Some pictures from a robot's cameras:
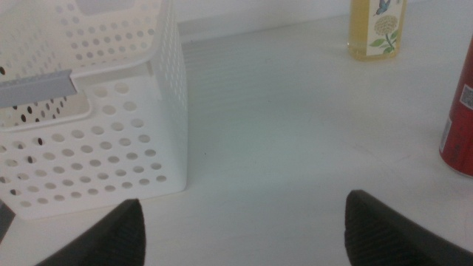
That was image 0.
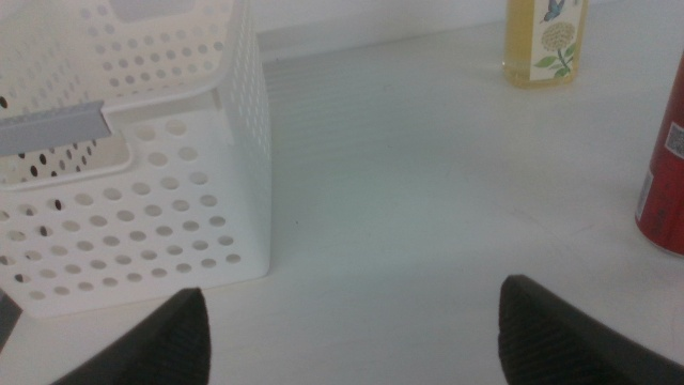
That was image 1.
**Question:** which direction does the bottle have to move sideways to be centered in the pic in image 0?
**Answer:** Left.

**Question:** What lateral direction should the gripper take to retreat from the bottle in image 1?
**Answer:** Left.

